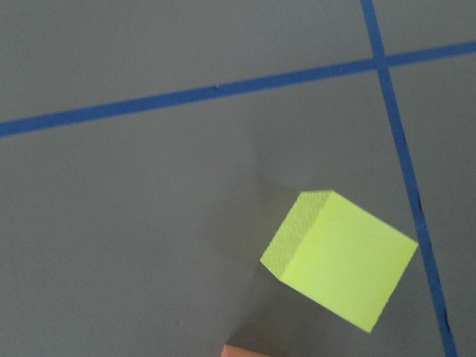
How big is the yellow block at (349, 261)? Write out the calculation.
Actual span ≈ 8.9 cm
Opposite edges: (283, 221), (394, 288)
Span in the image = √((394 - 283)² + (288 - 221)²) = 130 px
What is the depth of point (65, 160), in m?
0.252
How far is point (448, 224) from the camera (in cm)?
29.3
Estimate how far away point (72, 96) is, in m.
0.255
